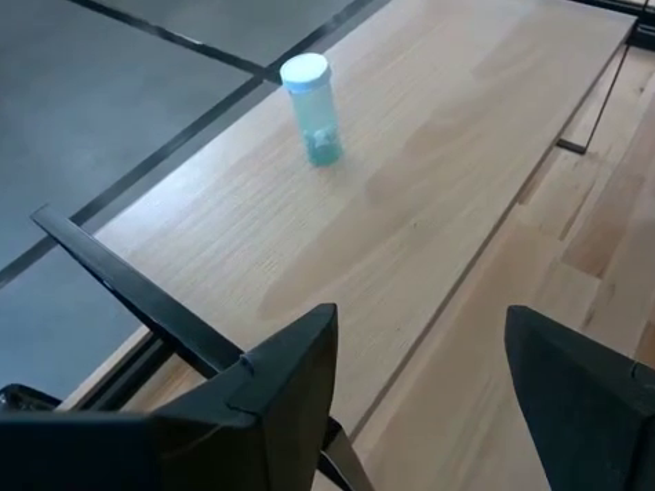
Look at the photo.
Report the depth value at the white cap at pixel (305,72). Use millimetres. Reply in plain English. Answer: Somewhere near 239 millimetres.
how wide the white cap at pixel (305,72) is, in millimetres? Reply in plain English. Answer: 27 millimetres, roughly.
